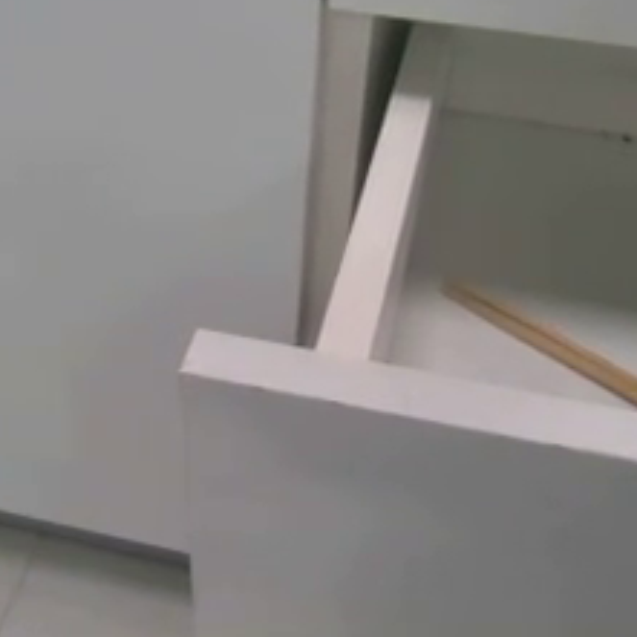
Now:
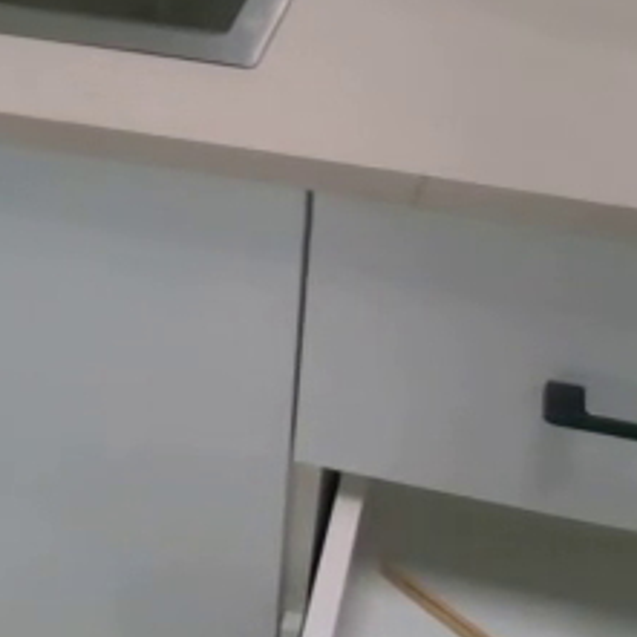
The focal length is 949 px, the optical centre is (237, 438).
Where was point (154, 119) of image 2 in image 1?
out of view
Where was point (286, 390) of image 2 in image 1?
out of view
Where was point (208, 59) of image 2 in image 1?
out of view
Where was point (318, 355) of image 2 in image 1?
out of view
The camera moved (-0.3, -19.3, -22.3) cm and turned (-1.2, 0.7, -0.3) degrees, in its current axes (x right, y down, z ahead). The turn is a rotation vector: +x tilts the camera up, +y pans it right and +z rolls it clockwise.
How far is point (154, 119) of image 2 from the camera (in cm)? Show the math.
Same point in image 1: out of view, so can't triangulate
Depth: about 45.1 cm
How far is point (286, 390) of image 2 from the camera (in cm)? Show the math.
Same point in image 1: out of view, so can't triangulate
Depth: about 55.4 cm
